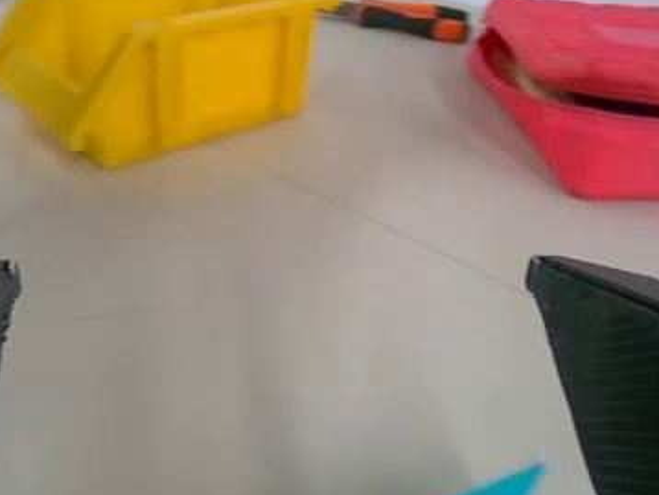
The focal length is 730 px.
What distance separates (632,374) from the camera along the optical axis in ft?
0.268

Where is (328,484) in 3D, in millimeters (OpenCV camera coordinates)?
(-1, 80, 246)

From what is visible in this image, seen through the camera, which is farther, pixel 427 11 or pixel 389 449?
pixel 427 11

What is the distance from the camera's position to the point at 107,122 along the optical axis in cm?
38.2

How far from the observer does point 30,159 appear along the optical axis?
0.418 metres

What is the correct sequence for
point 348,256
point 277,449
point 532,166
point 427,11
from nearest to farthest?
point 277,449, point 348,256, point 532,166, point 427,11

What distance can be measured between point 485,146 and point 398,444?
0.941 ft

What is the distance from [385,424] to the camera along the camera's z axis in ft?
0.899

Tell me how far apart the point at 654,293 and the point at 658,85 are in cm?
40.4

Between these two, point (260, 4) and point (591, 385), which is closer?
point (591, 385)

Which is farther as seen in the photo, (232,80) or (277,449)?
(232,80)

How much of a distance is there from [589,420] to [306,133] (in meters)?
0.414

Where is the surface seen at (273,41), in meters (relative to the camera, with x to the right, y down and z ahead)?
(-0.035, -0.128, 0.447)

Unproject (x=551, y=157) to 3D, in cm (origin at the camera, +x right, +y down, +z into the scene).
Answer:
(13.7, -5.6, 47.1)

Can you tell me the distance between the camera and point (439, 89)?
0.579 metres

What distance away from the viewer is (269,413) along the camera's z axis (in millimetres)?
272

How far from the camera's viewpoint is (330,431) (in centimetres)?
26.7

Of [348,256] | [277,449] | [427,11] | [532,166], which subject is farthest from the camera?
[427,11]

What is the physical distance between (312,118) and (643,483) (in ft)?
1.474

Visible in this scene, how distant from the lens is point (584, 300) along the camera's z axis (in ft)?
0.303

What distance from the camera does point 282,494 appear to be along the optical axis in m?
0.241

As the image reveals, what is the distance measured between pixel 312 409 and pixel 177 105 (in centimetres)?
21.4
